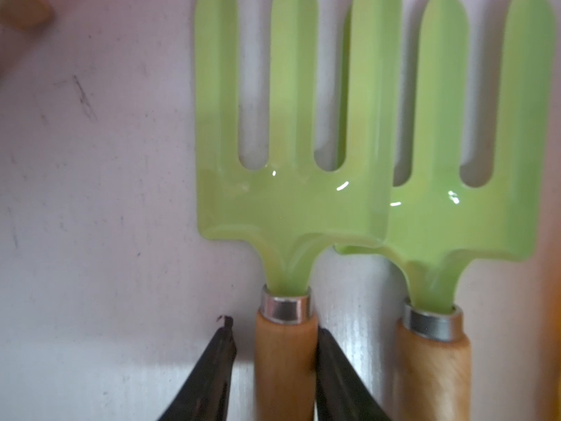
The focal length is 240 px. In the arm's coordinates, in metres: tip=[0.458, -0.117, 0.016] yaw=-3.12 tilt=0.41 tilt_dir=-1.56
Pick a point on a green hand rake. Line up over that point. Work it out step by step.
Green hand rake: at (292, 205)
Going straight down, the gripper lands at: (270, 341)
Offset right in the image ≈ 0.008 m
Offset up in the image ≈ 0.052 m
Image right, in the arm's axes = (cos(yaw), sin(yaw)) = (cos(-3.12), sin(-3.12)) = (-1.000, -0.022)
Image up, in the arm's axes = (-sin(yaw), cos(yaw)) = (0.022, -1.000)
Move = offset right × image right + offset up × image up = 0.008 × (-1.000, -0.022) + 0.052 × (0.022, -1.000) = (-0.007, -0.052) m
New position = tip + move = (0.458, -0.117) + (-0.007, -0.052) = (0.451, -0.169) m
Distance to move = √((-0.007)² + (-0.052)²) = 0.052 m
Already lined up (within 0.02 m)? 0.052 ≥ 0.02, so no
